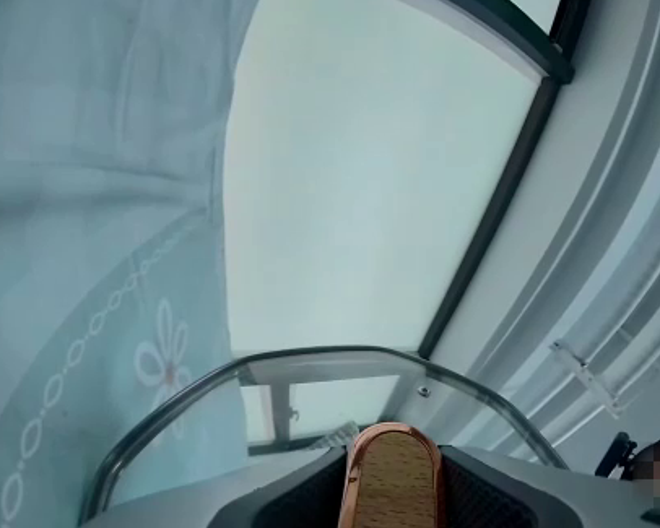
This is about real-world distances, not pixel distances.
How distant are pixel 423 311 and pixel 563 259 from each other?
762 mm

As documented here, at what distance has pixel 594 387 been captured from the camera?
0.534 metres

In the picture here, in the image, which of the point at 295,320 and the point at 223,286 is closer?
the point at 223,286

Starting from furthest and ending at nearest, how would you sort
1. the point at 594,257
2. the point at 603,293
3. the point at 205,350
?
the point at 594,257 → the point at 603,293 → the point at 205,350

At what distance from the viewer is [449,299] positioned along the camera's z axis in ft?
3.950

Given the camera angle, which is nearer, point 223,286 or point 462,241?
point 223,286

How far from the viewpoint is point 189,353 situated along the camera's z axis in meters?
0.334

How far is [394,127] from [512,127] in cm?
55.7

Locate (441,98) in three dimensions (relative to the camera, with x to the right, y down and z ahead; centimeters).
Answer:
(36.5, -63.5, 79.9)

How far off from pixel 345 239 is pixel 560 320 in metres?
1.048

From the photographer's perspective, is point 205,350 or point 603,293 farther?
point 603,293

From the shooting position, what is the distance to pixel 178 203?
28.2cm

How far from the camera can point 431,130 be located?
33.54 inches

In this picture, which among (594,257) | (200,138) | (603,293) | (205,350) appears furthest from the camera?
(594,257)

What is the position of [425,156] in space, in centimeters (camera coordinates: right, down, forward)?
(34.3, -42.9, 89.7)

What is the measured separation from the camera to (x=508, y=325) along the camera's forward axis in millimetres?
926

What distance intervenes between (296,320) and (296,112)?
0.836 metres

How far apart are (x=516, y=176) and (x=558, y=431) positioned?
1.233 metres

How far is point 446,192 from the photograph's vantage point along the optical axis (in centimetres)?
97.3

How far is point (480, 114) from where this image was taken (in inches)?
32.67

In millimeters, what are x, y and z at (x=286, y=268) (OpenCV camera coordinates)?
(-175, 17, 1026)

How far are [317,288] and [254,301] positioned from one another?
0.277 m

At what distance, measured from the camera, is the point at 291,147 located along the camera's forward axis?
2.726 ft
